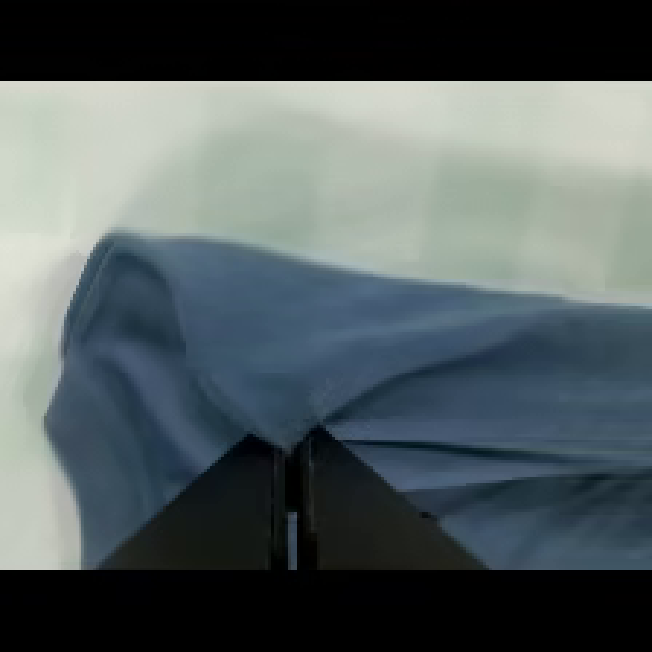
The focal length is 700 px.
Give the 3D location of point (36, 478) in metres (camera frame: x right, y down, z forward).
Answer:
(-0.087, 0.046, 0.227)

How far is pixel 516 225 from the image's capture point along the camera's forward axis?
23.4 cm

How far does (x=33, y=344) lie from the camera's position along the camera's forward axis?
0.209 metres

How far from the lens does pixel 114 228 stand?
208 millimetres

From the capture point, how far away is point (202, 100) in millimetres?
200

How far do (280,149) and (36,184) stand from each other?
0.071 m

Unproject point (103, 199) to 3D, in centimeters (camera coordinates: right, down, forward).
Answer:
(-5.8, -4.0, 20.2)

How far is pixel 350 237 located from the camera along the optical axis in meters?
0.222

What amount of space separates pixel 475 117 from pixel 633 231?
7.7 centimetres

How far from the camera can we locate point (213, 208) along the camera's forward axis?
209mm

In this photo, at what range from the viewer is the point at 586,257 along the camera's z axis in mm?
249

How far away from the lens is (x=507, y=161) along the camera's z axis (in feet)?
0.744

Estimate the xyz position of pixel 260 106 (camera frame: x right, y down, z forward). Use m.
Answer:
(-0.013, -0.068, 0.204)

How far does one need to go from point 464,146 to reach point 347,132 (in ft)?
0.128

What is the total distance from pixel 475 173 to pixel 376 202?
3.5 cm

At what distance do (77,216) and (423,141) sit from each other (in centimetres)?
10.7

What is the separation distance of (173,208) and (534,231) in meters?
0.120

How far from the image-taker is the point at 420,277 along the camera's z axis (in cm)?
23.5
